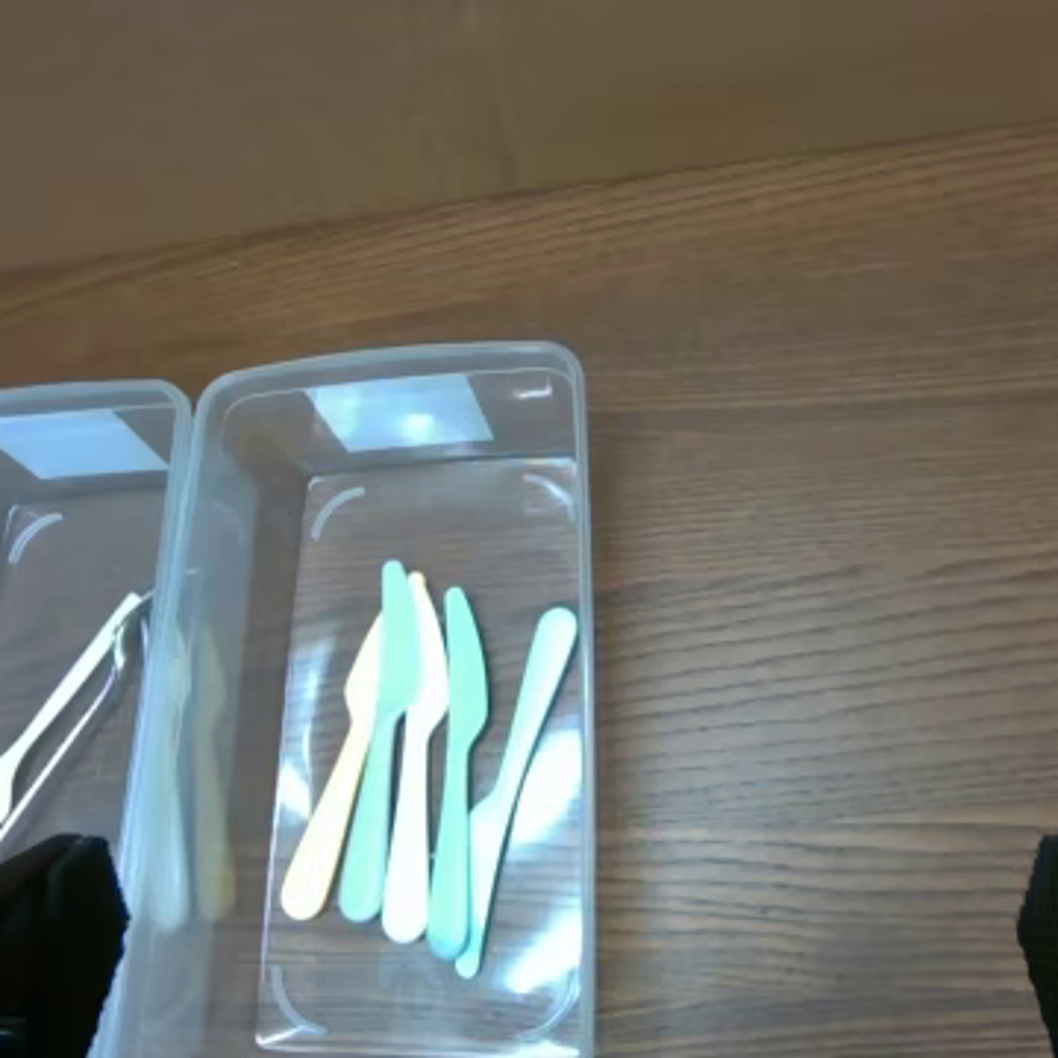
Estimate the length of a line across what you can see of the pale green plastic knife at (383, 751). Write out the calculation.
Physical size ~ 16.6 cm
Endpoints: (360, 922), (407, 578)
Size in pixels = sqrt((407 - 360)**2 + (922 - 578)**2) = 347 px
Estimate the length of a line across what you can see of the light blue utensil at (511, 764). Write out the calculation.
Physical size ~ 14.5 cm
Endpoints: (470, 908), (557, 609)
Size in pixels = sqrt((557 - 470)**2 + (908 - 609)**2) = 311 px
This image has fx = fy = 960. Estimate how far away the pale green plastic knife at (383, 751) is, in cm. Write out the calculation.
Distance = focal length * physical size / size in pixels = 960 * 16.6 / 347 = 45.9 cm
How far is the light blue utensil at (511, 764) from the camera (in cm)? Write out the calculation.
Distance = focal length * physical size / size in pixels = 960 * 14.5 / 311 = 44.8 cm
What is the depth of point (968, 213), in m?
0.536
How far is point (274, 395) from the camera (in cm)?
45.7
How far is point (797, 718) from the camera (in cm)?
45.0
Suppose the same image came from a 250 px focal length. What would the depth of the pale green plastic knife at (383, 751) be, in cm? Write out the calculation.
Distance = focal length * physical size / size in pixels = 250 * 16.6 / 347 = 12.0 cm
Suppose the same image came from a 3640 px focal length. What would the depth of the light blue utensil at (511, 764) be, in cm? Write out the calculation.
Distance = focal length * physical size / size in pixels = 3640 * 14.5 / 311 = 169.7 cm
